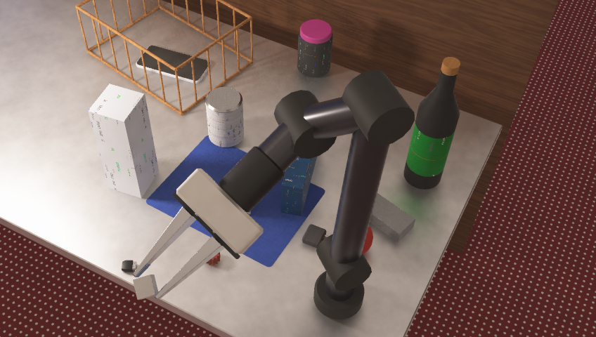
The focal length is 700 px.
Estimate depth: the charger located at (314,235). Measure in feet. Just the number. Answer: 4.3
What distance is the block located at (145,286) from the camera at? Measure in feet. Just the number. Answer: 3.1
Does the phone located at (175,61) or point (119,250) sit farther from the camera? Answer: phone located at (175,61)
Depth estimate for the plug located at (128,266), please. Measure in feet. Just the number. Answer: 4.1
Identify the one closer to the camera: point (455,330) or point (240,184). Answer: point (240,184)
